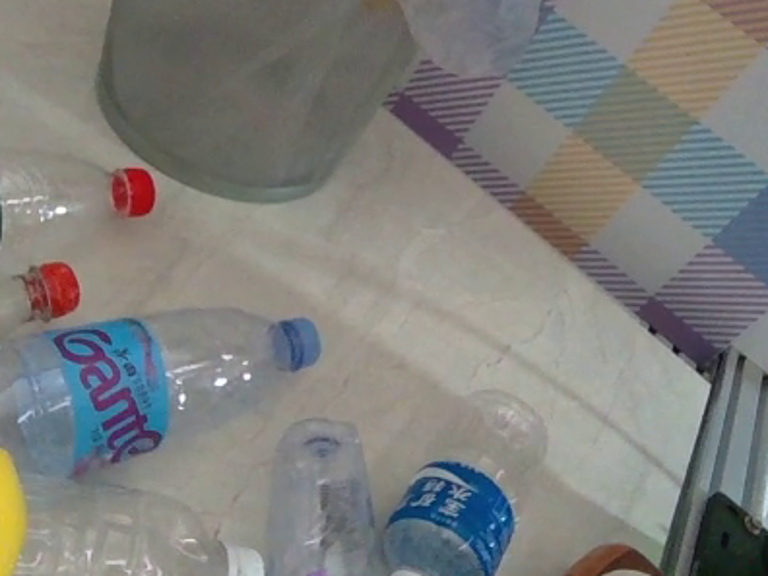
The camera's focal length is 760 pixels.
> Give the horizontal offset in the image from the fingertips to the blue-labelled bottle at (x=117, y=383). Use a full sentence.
The horizontal offset in the image from the tool tip to the blue-labelled bottle at (x=117, y=383) is 131 millimeters left.
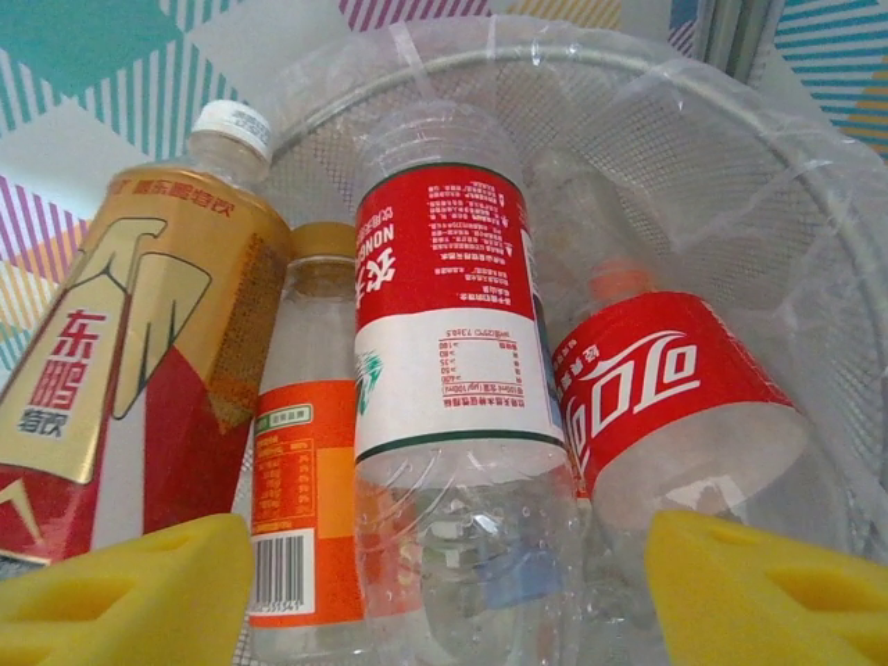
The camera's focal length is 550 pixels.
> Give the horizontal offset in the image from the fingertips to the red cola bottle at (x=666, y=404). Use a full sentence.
The horizontal offset in the image from the tool tip to the red cola bottle at (x=666, y=404) is 59 millimeters right.
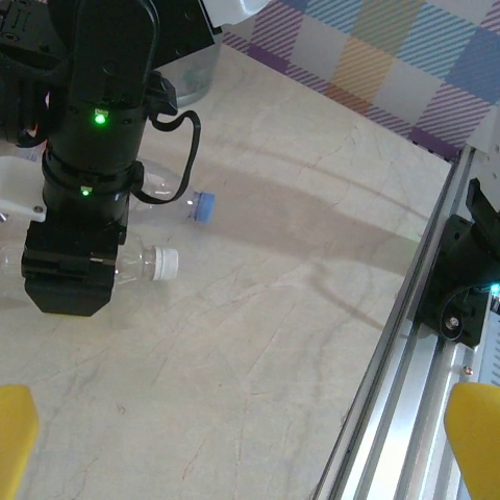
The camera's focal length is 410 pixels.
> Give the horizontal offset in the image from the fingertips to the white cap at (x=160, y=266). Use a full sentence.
The horizontal offset in the image from the tool tip to the white cap at (x=160, y=266) is 70 millimeters left.
